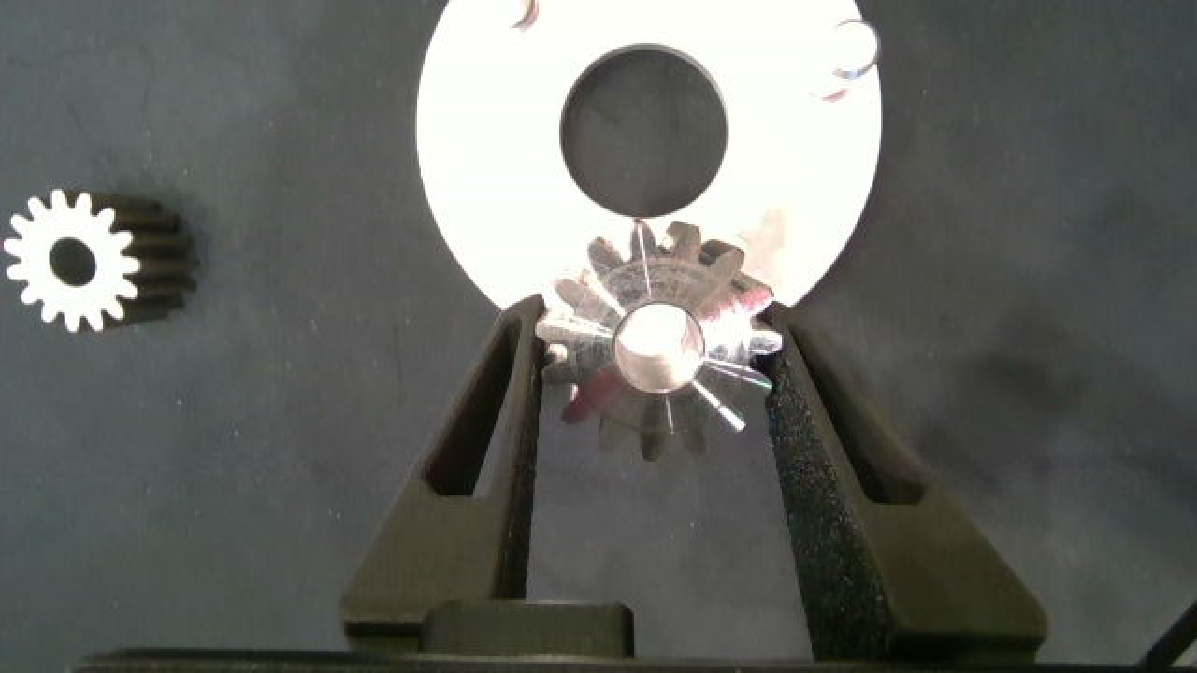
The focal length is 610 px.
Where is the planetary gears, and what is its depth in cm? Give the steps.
Location: (653, 346)
Edges: (553, 284), (761, 388)
Apparent size = √((761 − 553)² + (388 − 284)²) = 233 px
Actual size ≈ 4.0 cm
Distance from the camera = focal length × actual size / apparent size = 610 × 4.0 / 233 = 10.5 cm
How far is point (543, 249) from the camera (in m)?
0.186
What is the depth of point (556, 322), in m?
0.106
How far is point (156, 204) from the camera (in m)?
0.196
